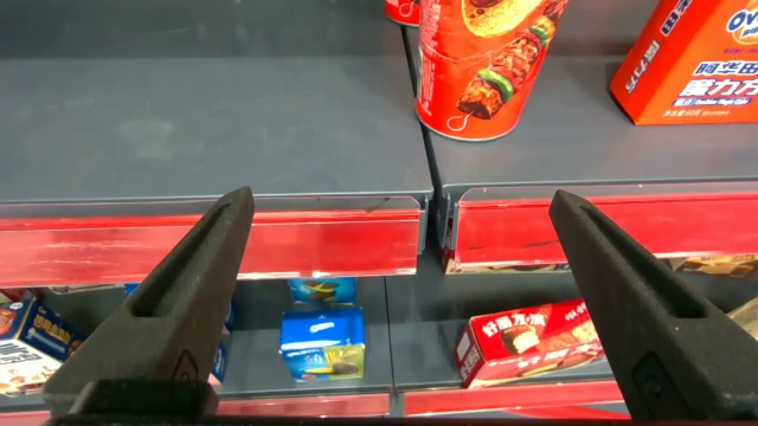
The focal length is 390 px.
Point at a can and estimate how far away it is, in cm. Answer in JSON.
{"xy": [486, 37], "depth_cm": 18.4}
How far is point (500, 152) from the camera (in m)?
0.224
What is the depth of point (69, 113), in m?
0.243
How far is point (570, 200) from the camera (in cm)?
11.4
